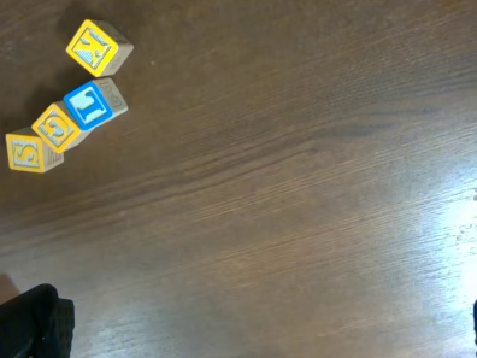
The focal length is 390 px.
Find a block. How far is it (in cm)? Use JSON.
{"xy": [34, 157], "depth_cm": 31.7}
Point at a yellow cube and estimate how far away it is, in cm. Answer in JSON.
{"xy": [56, 127], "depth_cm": 30.7}
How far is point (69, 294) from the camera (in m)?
0.39
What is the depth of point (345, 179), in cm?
33.4
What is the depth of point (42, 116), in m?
0.30
